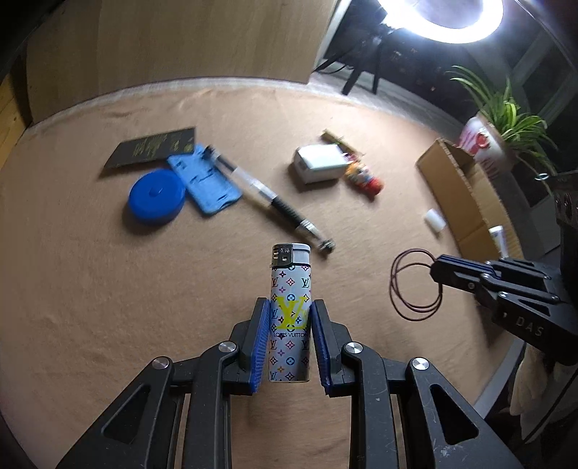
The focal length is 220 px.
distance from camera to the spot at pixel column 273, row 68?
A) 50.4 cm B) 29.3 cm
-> B) 29.3 cm
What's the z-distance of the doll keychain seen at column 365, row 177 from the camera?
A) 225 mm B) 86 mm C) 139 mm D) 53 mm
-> A) 225 mm
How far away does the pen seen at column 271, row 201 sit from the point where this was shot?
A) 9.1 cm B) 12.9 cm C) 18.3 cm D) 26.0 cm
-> C) 18.3 cm
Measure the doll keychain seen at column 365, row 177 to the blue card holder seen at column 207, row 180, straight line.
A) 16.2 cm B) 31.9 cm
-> A) 16.2 cm
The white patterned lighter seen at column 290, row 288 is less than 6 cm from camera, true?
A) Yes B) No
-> B) No
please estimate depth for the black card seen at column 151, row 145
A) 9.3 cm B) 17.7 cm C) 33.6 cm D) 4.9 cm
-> B) 17.7 cm
